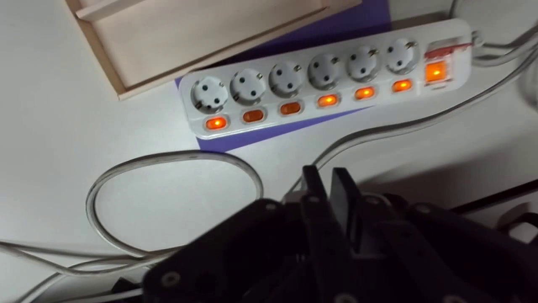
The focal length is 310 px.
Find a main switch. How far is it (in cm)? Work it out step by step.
Position in the image: (436, 72)
Edges: (425, 71), (447, 71)
Size in the image = 447 − 425 = 22 px
Real size ≈ 2.4 cm
Distance = focal length × real size ÷ size in the image = 310 × 2.4 ÷ 22 = 33.8 cm
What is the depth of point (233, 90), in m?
0.337
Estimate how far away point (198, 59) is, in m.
0.348
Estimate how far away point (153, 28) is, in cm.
33.6
